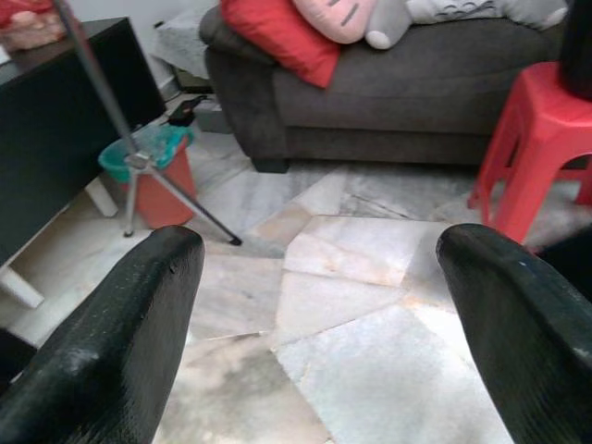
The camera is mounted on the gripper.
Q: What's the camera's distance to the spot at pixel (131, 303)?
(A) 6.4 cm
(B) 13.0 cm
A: (A)
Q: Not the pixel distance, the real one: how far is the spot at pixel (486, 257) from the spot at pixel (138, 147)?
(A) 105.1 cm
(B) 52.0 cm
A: (A)
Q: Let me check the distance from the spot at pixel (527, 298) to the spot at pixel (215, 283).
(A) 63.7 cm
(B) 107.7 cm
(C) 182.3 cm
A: (B)
